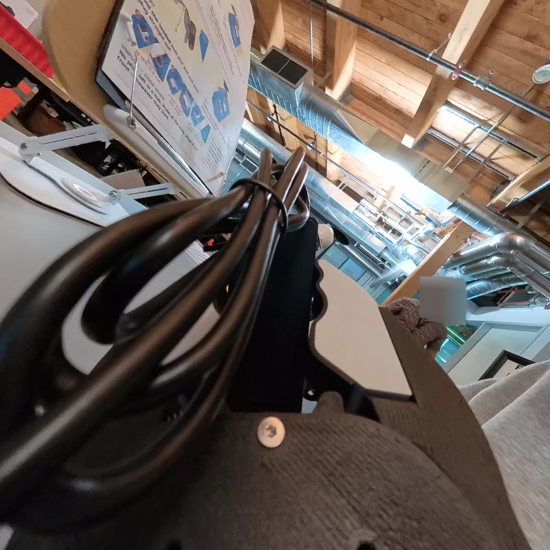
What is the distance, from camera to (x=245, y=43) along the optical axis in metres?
0.501

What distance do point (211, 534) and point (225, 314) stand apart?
41 mm

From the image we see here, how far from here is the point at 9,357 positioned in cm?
4.0

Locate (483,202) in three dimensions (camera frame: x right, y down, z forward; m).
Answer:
(2.587, -0.894, 2.865)

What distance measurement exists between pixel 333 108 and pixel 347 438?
3439 mm

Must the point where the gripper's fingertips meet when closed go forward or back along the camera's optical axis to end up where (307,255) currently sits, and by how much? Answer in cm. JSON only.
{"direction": "back", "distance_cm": 2.4}

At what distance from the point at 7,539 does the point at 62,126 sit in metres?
4.846

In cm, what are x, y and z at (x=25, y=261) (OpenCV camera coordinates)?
(-19.8, -1.1, 18.3)

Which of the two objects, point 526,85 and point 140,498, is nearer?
point 140,498

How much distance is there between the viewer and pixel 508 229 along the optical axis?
7.684ft

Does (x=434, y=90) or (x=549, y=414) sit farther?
(x=434, y=90)

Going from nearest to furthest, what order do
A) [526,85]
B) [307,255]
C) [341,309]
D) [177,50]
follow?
[341,309]
[307,255]
[177,50]
[526,85]

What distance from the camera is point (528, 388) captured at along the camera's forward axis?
0.869ft

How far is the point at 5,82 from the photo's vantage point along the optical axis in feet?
3.805

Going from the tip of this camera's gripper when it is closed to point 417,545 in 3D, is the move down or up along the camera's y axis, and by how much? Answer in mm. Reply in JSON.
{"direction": "down", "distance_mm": 52}

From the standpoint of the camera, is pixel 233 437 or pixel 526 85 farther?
pixel 526 85

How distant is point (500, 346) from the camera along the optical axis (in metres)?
3.000

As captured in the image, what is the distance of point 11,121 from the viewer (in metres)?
2.697

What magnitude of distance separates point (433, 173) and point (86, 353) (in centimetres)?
319.3

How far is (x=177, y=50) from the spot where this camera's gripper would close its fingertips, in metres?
0.345

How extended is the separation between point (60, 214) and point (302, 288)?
332 millimetres

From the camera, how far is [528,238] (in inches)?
81.95

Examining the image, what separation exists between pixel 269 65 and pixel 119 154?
2.787 m

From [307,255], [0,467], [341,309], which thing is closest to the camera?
[0,467]

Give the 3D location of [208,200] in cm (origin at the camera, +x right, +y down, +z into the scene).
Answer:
(-2.3, -2.6, 7.9)

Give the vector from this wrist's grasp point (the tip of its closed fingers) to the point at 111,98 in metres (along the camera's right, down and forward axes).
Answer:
(-0.173, -0.180, 0.101)

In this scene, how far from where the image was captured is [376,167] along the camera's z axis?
2.839 meters
